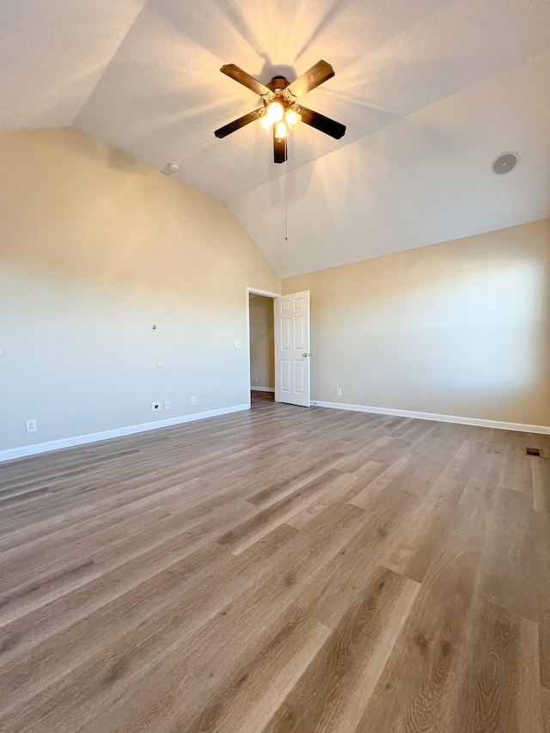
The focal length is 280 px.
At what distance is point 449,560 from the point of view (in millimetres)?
1372

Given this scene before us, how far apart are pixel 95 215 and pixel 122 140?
879mm

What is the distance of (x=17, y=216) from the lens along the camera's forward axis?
276 cm

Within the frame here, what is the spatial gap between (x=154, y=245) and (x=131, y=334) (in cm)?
125

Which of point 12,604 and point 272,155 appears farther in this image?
point 272,155

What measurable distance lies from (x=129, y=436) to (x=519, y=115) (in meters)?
5.19

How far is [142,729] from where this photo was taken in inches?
29.2

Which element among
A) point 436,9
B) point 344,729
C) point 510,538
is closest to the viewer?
point 344,729

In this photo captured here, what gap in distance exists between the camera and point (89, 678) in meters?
0.87

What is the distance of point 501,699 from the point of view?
0.81 metres

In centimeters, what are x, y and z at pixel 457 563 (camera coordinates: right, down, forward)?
(88, 94, 135)

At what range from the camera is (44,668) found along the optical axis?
0.90m

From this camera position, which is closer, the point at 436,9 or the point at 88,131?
the point at 436,9

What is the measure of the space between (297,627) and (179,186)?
4.82 m

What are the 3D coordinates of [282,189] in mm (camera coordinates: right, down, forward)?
(106, -2577, 4113)

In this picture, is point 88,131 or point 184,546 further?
point 88,131

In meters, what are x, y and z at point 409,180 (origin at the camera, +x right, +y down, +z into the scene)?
(1.62, -2.25, 3.41)

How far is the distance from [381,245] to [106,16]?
149 inches

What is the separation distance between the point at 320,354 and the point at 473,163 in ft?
10.8

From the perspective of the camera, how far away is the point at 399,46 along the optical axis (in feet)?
7.07

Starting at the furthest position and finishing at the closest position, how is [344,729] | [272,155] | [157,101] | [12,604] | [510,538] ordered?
[272,155] > [157,101] > [510,538] > [12,604] > [344,729]

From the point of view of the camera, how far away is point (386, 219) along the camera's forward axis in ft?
13.1

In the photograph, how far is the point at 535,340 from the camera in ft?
11.2
